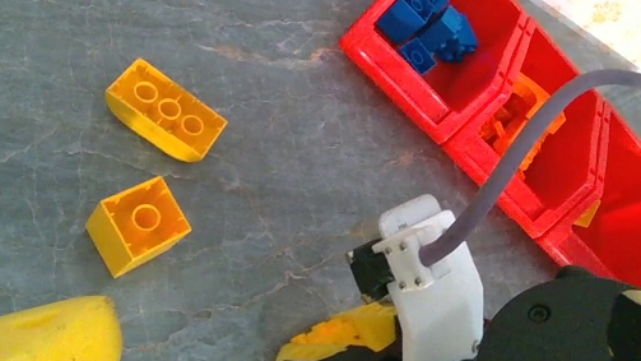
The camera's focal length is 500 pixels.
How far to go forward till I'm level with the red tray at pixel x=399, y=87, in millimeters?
approximately 311 mm

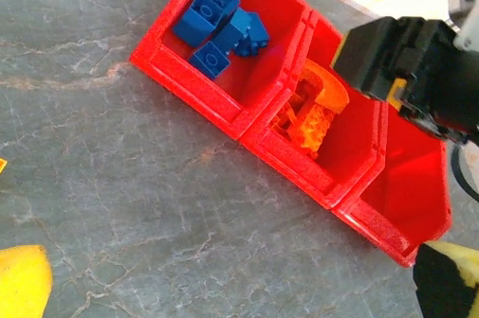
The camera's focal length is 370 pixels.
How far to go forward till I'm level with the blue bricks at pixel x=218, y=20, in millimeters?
approximately 308 mm

